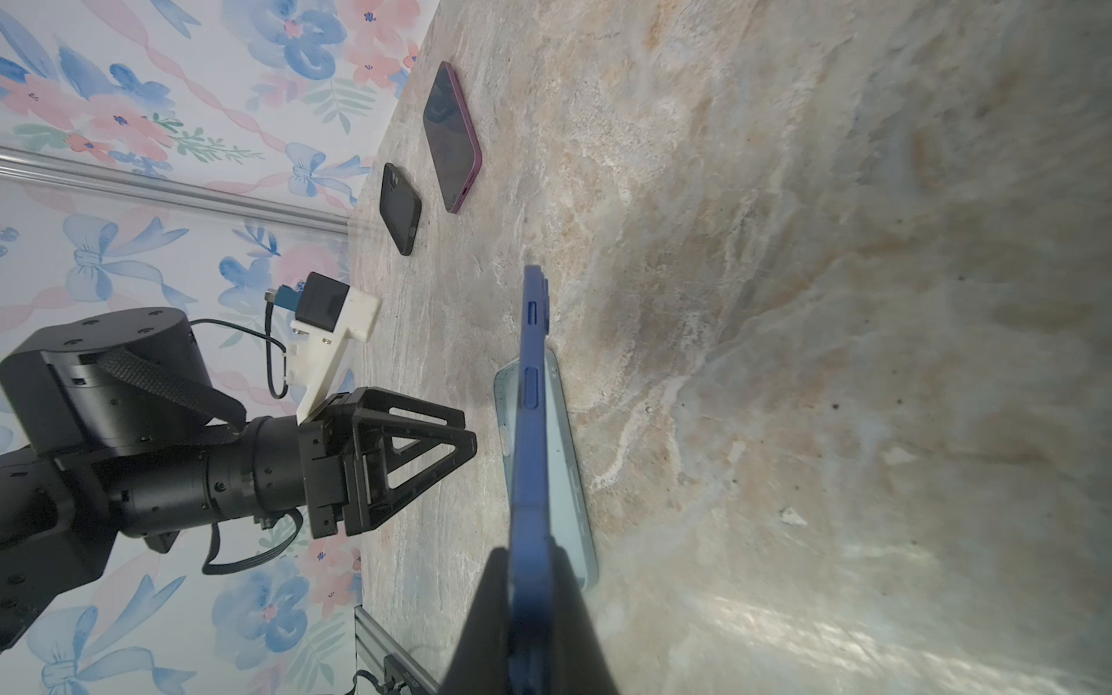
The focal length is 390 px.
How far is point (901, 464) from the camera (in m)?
0.13
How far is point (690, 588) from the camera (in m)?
0.19
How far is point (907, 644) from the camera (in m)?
0.13
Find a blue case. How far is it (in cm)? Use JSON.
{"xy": [530, 551], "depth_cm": 7.6}
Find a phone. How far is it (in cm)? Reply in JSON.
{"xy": [399, 204], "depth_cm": 54.0}
